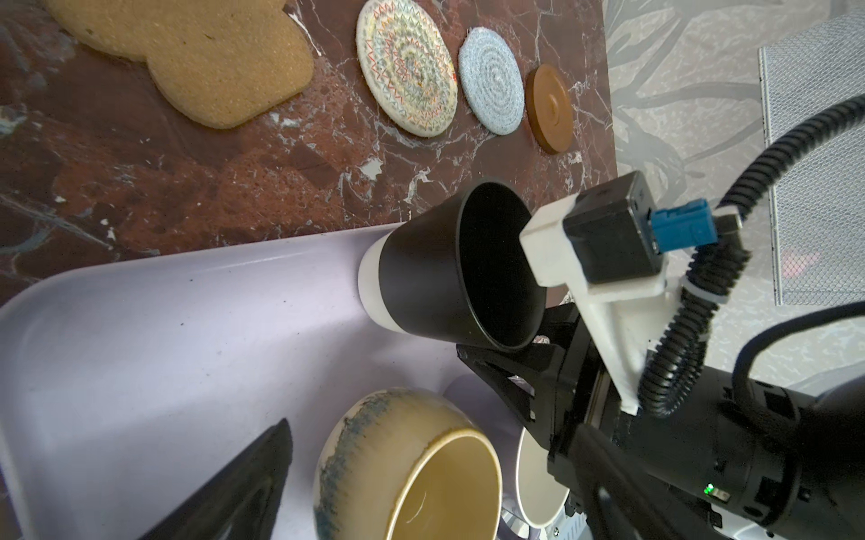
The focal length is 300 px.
<question>How far am I from the round coaster near (491, 77), measured at the fingertips, in centimeters? Reply in plain English.</question>
<answer>The gap between the jaw tips and the round coaster near (491, 77) is about 34.7 centimeters.</answer>
<question>How far ahead along the tool axis is the brown disc from the TCP, in centimeters? Reply in plain English.</question>
<answer>The axial distance from the jaws to the brown disc is 39.2 centimeters.</answer>
<question>To aim at the brown disc, where should the TCP go, across and up or down, in centimeters? Reply in plain English.</question>
<answer>Along its own axes, the gripper should go toward the brown disc by 16.2 centimeters to the right and 9.2 centimeters up.</answer>
